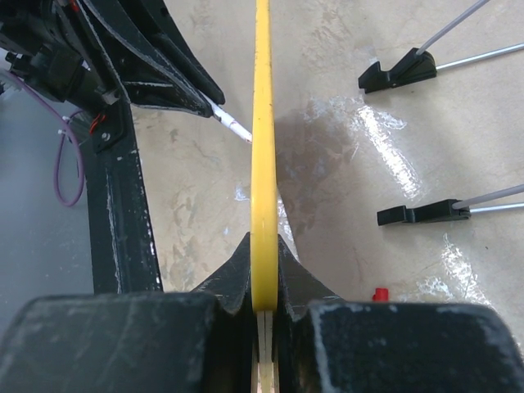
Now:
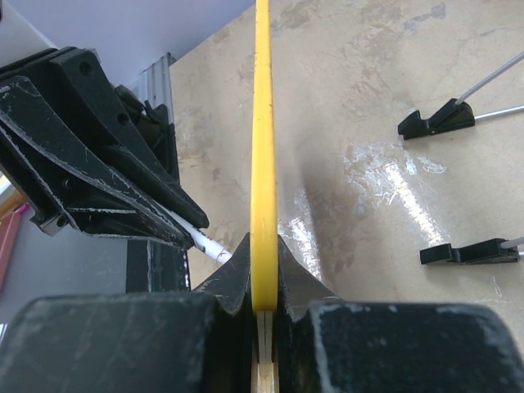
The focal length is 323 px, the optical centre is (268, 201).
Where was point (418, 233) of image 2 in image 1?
[377, 193]
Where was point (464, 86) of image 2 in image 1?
[428, 31]
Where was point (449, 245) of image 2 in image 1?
[404, 206]
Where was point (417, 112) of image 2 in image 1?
[377, 64]
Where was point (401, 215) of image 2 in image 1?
[360, 175]
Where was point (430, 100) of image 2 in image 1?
[392, 48]
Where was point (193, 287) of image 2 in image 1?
[159, 255]
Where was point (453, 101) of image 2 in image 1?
[415, 50]
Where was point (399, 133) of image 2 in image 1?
[360, 86]
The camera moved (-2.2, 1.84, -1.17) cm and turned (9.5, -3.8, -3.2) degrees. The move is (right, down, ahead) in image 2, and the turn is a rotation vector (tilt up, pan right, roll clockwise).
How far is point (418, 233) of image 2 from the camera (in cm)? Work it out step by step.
Match in image 1: (377, 193)
Lens distortion: small
Without the rotation = (377, 193) rotated by (-9.5, 3.8, 3.2) degrees = (402, 254)
Parallax in y = 254 − 233 = 21 px
Pixels from centre = 254 − 201 = 53 px
Depth = (focal length × move down − pixels from centre × move ahead) ÷ parallax = (323 × 1.84 − 53 × (-1.17)) ÷ 21 = (594.32 − (-62.01)) ÷ 21 = 656.33 ÷ 21 = 31.3 cm
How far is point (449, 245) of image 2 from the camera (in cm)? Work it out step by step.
Match in image 1: (404, 206)
Lens distortion: small
Without the rotation = (404, 206) rotated by (-9.5, 3.8, 3.2) degrees = (431, 270)
Parallax in y = 270 − 245 = 25 px
Pixels from centre = 270 − 201 = 69 px
Depth = (focal length × move down − pixels from centre × move ahead) ÷ parallax = (323 × 1.84 − 69 × (-1.17)) ÷ 25 = (594.32 − (-80.73)) ÷ 25 = 675.05 ÷ 25 = 27.0 cm
